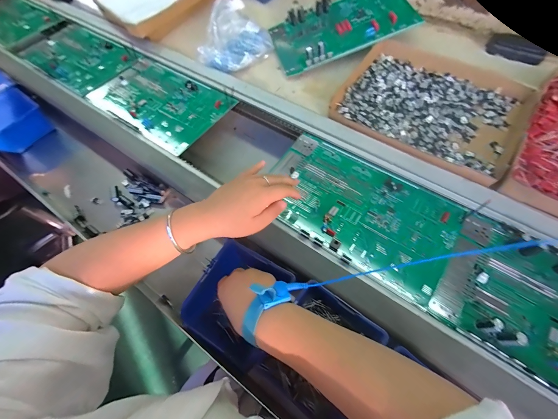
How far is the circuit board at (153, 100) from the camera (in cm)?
55.2
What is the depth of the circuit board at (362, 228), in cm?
40.7
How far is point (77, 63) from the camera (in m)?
0.637
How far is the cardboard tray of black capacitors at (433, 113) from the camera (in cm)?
47.6
